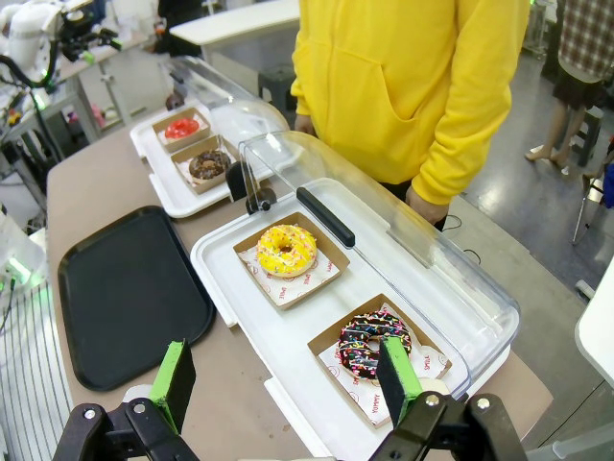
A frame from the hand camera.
The distance from the camera to the black tray near (129, 293) is 54.3 centimeters.
The distance from the camera to the spot at (48, 163) is 152.3 centimeters.
The distance from the camera to the spot at (575, 193) is 181.1 centimeters.
The distance from the camera to the spot at (265, 437) is 38.3 centimeters.
The distance from the camera to the spot at (316, 320) is 48.4 centimeters.
